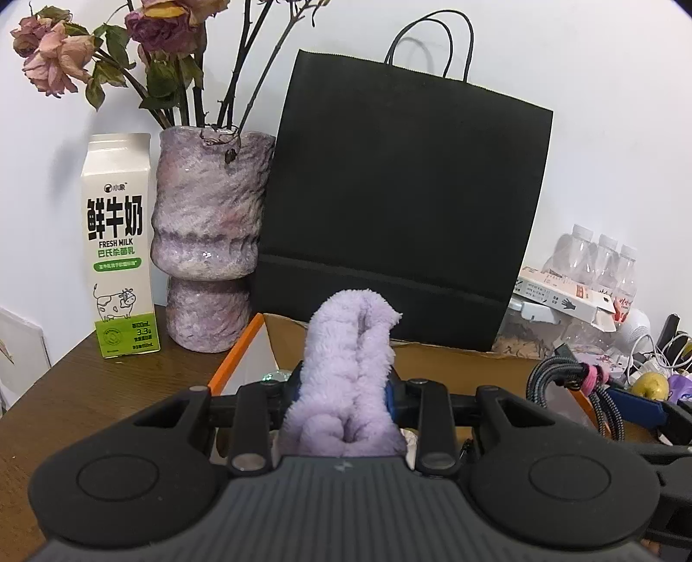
Prompt: Judging by depth only, is the spot at 87,432 nearer to the viewer than the spot at 282,309?
Response: Yes

Prompt: Tell me the distance from the viewpoint to the spot at 502,194. Measure in cm. Just the number.
Response: 26.3

Prompt: The spot at 228,350 is how far from the camera? Measure in cm. Just the number.
Response: 35.0

